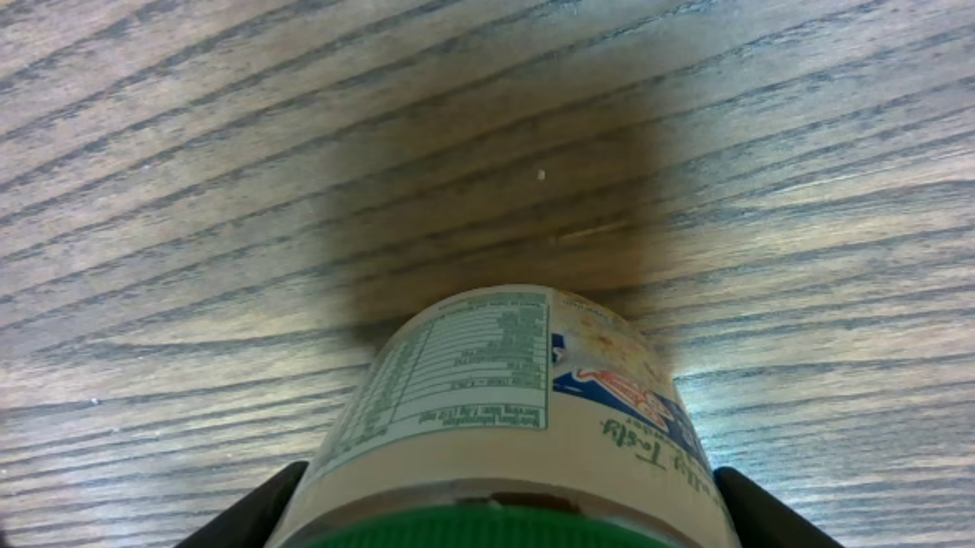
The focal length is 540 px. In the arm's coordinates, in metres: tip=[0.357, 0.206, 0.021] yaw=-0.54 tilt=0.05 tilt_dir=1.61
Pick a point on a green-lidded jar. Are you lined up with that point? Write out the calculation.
Green-lidded jar: pixel (507, 480)
Going straight down, the gripper lands at: (530, 403)
Offset right in the picture: about -0.001 m
Offset up in the picture: about 0.025 m, ignoring height (the point only appears below the landing spot because of the viewpoint)
Picture right, in the arm's axes = (cos(yaw), sin(yaw)) = (cos(-0.54), sin(-0.54)) = (0.858, -0.514)
Picture up, in the arm's axes = (-sin(yaw), cos(yaw)) = (0.514, 0.858)
Move = offset right * picture right + offset up * picture up = -0.001 * (0.858, -0.514) + 0.025 * (0.514, 0.858) = (0.012, 0.022) m
New position = tip + move = (0.357, 0.206) + (0.012, 0.022) = (0.369, 0.228) m
Distance to move = sqrt(0.012^2 + 0.022^2) = 0.025 m
Lined up (within 0.02 m)? 0.025 >= 0.02, so no
